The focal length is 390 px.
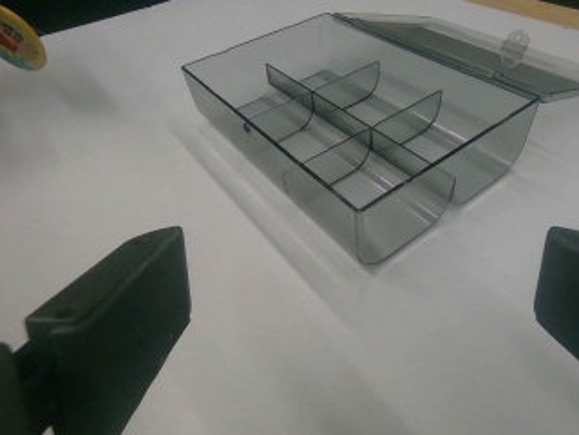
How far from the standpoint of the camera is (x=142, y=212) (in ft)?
0.783

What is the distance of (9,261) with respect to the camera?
225 millimetres

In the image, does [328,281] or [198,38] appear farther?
[198,38]

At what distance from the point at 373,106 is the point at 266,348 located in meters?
0.192

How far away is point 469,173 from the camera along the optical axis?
188 millimetres

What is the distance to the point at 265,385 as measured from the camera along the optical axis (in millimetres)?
156

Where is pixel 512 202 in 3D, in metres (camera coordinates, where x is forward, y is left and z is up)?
(0.203, -0.120, 0.008)

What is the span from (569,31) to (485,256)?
275mm

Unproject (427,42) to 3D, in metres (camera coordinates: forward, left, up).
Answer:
(0.342, -0.124, 0.156)

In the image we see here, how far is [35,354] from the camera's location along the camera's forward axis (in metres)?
0.055

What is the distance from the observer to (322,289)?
183 mm

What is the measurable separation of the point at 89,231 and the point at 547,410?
0.777 feet

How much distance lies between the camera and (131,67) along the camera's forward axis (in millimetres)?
385

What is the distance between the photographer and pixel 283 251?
0.203m

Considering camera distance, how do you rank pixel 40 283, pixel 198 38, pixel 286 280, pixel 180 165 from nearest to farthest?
pixel 286 280 < pixel 40 283 < pixel 180 165 < pixel 198 38

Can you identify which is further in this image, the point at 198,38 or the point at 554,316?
the point at 198,38

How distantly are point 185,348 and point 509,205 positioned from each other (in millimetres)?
176
